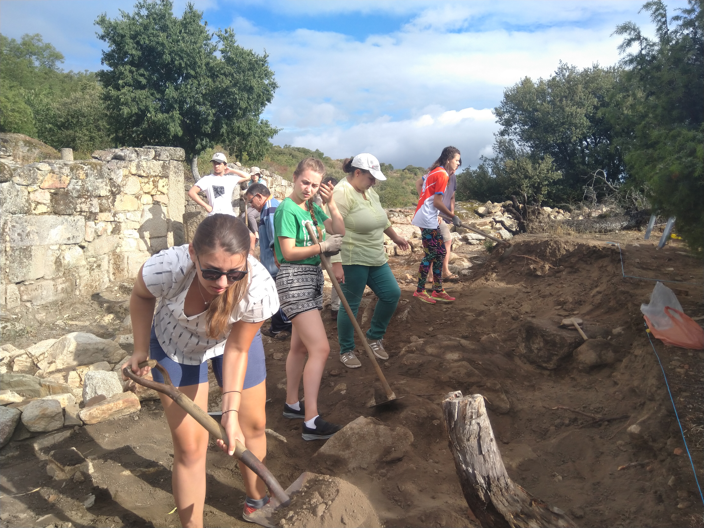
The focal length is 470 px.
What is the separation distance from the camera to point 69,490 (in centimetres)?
274

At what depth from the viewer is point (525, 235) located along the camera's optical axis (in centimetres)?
897

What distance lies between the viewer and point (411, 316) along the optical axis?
5566 mm

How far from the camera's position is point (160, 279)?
6.66ft

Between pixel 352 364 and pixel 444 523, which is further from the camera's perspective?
pixel 352 364

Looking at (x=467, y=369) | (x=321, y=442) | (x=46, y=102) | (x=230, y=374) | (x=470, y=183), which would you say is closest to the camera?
(x=230, y=374)

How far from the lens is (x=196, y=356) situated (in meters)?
2.22

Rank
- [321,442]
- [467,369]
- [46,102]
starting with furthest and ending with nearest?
[46,102] > [467,369] > [321,442]

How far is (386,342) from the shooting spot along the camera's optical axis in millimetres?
5031

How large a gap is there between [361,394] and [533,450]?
134 centimetres

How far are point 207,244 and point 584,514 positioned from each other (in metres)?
2.31

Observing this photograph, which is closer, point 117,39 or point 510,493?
point 510,493

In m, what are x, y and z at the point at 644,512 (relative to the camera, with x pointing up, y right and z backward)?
(-1.21, 1.42, -2.26)

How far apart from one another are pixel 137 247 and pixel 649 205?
360 inches

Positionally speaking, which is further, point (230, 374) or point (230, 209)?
point (230, 209)

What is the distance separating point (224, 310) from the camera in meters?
2.00

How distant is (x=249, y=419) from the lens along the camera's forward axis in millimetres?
2299

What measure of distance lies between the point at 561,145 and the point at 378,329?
44.3 ft

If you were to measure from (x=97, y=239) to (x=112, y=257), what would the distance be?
37 cm

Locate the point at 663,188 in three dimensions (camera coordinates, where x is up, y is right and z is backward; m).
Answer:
(0.56, 2.30, -3.44)

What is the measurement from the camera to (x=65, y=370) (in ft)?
15.6

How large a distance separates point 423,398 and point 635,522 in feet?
5.18

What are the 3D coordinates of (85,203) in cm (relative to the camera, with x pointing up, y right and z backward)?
(84, -371, -648)
